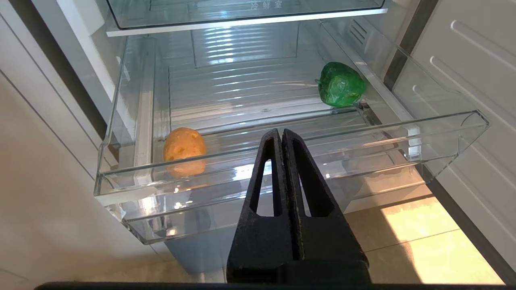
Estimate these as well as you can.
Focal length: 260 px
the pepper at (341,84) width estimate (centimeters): 8.7
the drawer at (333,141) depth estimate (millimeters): 294
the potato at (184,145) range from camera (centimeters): 36.2
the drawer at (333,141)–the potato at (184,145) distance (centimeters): 20.0
